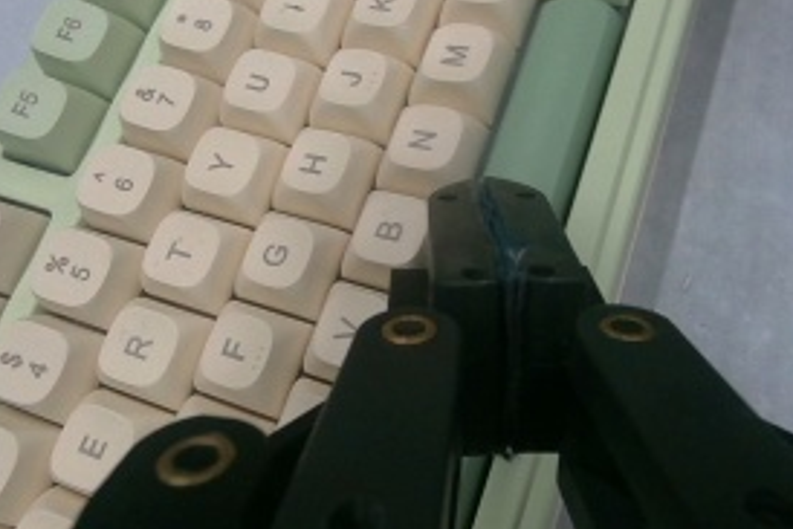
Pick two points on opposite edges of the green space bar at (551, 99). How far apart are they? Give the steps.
Physical size ≈ 1.6 cm
Edges: (512, 87), (595, 114)
Size in the image = √((595 − 512)² + (114 − 87)²) = 87 px
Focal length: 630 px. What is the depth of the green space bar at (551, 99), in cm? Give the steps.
Distance from the camera = focal length × physical size ÷ size in the image = 630 × 1.6 ÷ 87 = 11.6 cm
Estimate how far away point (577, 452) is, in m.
0.082
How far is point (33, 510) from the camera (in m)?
0.108
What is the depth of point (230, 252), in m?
0.119
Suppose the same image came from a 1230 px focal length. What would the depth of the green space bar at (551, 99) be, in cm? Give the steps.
Distance from the camera = focal length × physical size ÷ size in the image = 1230 × 1.6 ÷ 87 = 22.6 cm
